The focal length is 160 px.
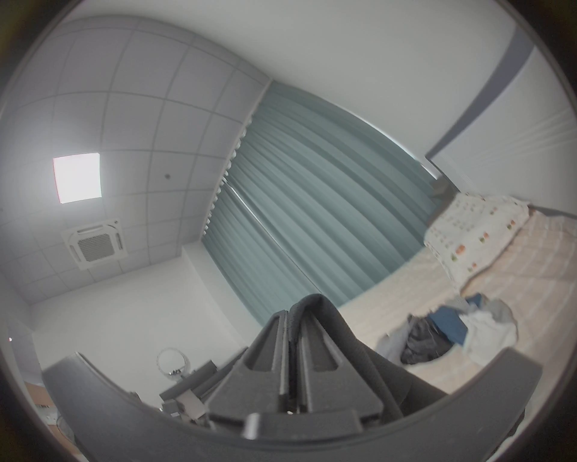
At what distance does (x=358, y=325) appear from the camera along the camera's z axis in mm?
828

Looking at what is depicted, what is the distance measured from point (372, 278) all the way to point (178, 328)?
3088 millimetres

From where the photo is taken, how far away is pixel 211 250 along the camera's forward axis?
303.8cm

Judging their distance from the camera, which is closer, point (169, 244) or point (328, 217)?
point (328, 217)

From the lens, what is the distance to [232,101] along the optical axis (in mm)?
1516

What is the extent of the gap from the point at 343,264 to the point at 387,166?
105.6 cm

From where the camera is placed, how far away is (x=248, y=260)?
2.408 m

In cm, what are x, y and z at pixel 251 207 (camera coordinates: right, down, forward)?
(-51.5, -33.9, 216.0)

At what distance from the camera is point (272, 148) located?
1792mm

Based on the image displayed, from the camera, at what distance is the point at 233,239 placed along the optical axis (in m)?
2.512

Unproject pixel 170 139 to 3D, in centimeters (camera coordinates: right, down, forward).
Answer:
(-136.2, -106.5, 136.2)

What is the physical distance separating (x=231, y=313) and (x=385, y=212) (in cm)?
279.9

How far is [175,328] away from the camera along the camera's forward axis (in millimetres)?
2060

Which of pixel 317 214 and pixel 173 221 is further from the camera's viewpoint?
pixel 173 221

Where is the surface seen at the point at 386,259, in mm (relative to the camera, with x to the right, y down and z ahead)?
(946, 271, 1342)

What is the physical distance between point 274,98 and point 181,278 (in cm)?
353.3

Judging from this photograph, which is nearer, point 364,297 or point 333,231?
point 364,297

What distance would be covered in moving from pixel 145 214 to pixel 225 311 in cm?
205.7

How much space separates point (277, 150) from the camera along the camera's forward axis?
1.762m

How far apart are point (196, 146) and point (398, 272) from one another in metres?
2.550

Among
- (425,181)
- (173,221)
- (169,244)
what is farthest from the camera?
(169,244)

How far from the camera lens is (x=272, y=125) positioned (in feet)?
5.656

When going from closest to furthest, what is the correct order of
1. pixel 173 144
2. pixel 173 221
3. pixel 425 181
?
pixel 425 181 < pixel 173 144 < pixel 173 221
